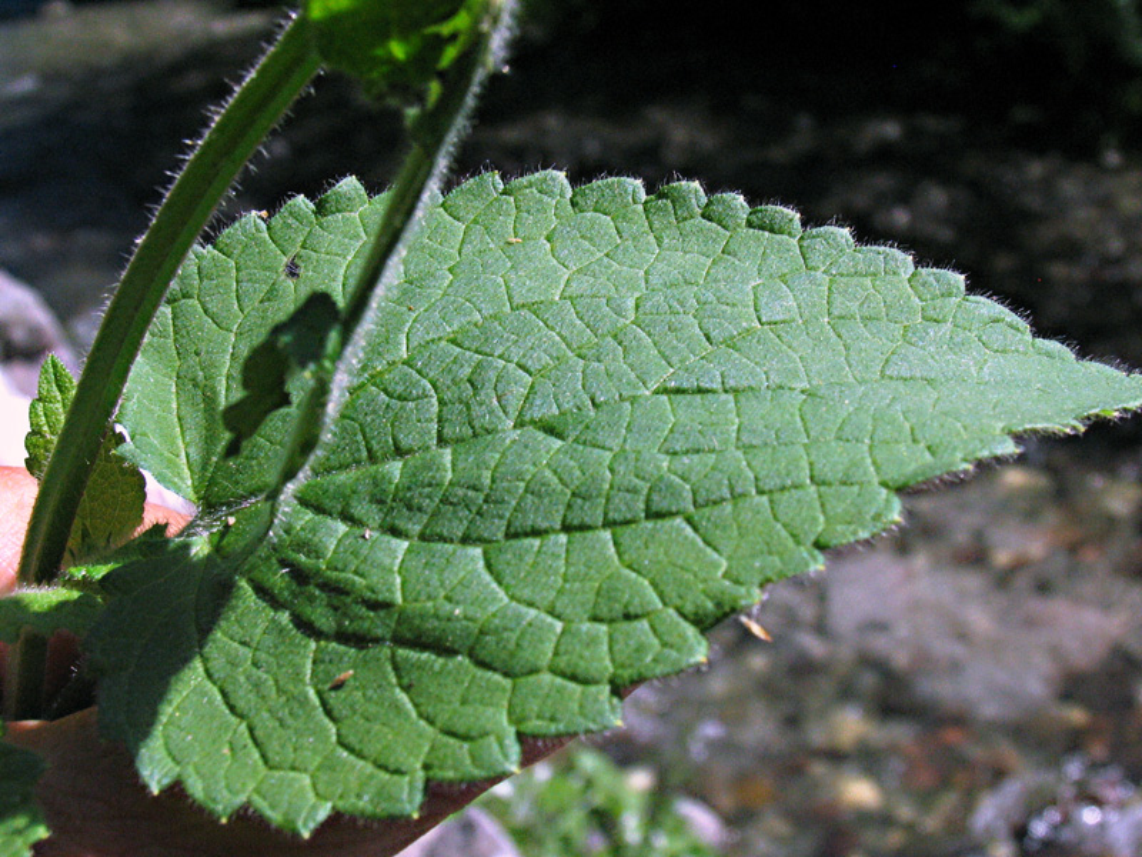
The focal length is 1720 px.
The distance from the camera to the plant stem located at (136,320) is 14.8 centimetres.
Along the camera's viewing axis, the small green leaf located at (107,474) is 17.6 centimetres out.
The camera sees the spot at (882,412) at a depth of 15.3 centimetres.
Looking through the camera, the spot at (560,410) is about 16.1 centimetres away.
